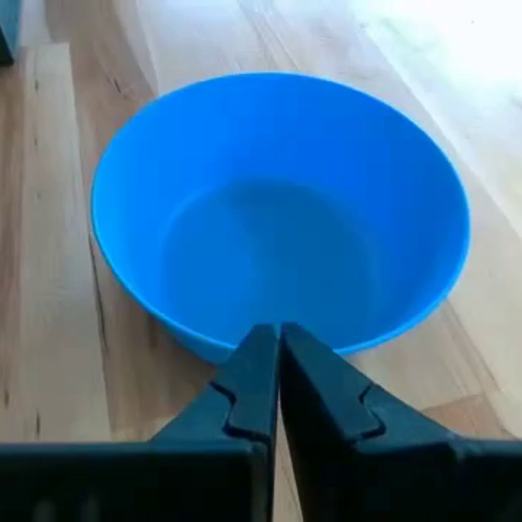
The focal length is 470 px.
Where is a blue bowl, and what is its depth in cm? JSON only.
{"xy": [280, 210], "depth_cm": 19.7}
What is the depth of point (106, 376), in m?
0.160
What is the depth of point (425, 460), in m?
0.041
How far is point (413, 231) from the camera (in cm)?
17.0
